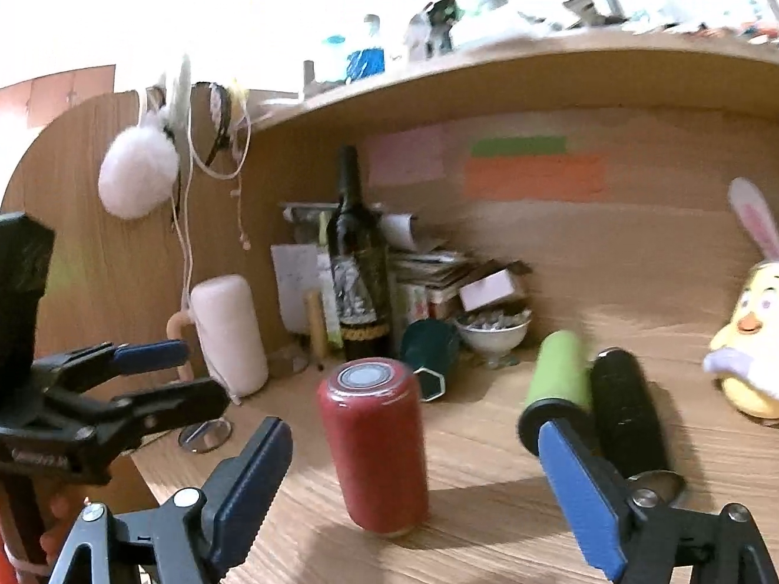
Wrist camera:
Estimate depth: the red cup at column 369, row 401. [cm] 18.6
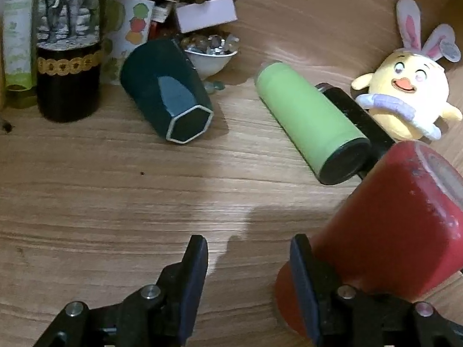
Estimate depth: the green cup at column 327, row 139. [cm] 24.1
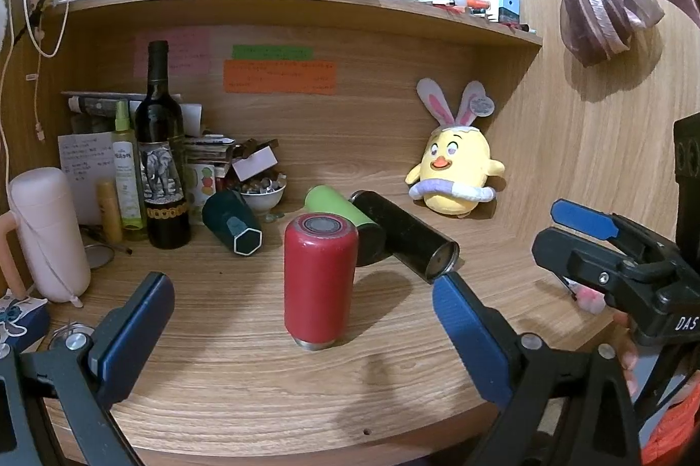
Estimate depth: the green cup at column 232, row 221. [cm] 41.7
